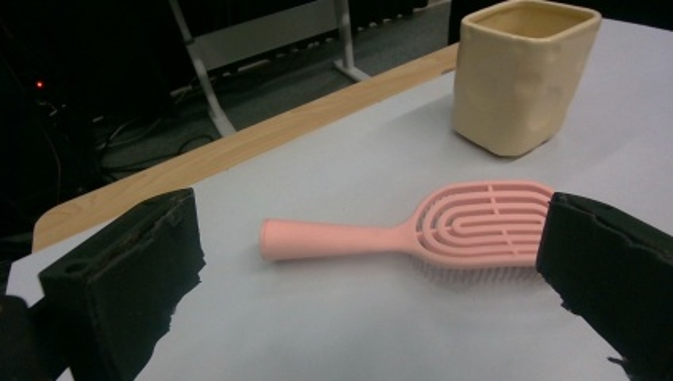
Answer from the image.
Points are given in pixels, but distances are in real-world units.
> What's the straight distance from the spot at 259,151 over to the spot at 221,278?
19.0 centimeters
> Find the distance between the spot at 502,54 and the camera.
26.3 centimeters
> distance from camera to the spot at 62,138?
118.6 centimeters
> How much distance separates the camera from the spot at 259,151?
41.4 centimeters
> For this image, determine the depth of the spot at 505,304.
21.9 centimeters
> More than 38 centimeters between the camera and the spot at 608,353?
no
